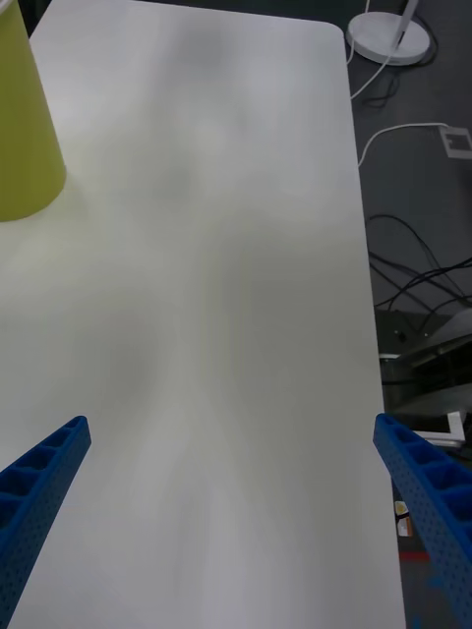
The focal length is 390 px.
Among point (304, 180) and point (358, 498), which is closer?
point (358, 498)

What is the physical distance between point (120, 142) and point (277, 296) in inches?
14.16

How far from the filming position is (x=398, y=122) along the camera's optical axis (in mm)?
1836

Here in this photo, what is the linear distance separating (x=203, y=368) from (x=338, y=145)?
1.460 feet

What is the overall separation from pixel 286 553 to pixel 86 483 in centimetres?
20.5

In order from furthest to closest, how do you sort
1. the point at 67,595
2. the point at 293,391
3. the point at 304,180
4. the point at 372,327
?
1. the point at 304,180
2. the point at 372,327
3. the point at 293,391
4. the point at 67,595

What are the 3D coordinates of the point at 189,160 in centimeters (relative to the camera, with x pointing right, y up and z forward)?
(-7.0, 24.2, 59.7)

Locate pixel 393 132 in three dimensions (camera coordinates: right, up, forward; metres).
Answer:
(0.748, 0.865, 1.800)

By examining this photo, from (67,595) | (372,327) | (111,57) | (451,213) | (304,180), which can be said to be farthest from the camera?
(451,213)

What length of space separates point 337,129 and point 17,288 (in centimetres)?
55.9

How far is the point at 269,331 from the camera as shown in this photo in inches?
18.49

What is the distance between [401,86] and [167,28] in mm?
1680

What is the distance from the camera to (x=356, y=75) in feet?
6.561

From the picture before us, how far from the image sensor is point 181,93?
67.2cm

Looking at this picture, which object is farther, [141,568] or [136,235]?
[136,235]

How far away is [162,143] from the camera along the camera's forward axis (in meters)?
0.610

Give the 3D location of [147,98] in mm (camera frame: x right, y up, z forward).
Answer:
(-148, 375, 660)

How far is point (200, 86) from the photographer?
26.93 inches

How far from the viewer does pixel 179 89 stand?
0.677m

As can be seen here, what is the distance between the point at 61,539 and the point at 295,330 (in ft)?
1.061

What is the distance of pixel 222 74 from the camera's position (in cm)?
70.7

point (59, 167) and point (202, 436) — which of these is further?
point (59, 167)

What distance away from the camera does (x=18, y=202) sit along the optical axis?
0.499 metres
